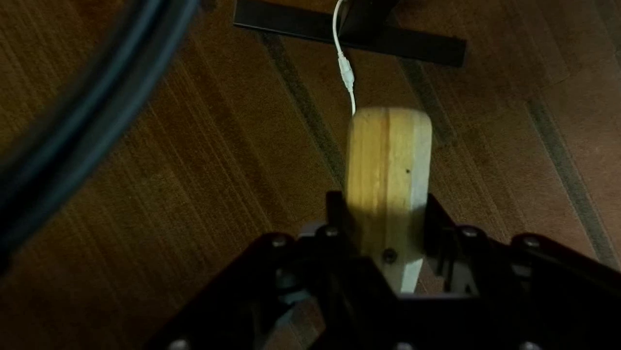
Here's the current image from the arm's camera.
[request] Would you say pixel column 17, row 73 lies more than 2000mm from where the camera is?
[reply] no
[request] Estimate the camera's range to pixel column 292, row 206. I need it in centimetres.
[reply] 101cm
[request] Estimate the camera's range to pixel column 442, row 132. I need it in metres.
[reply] 1.05m
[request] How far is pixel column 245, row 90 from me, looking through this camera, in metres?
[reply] 0.99m
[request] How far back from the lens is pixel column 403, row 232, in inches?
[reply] 6in
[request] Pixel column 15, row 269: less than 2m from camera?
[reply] yes
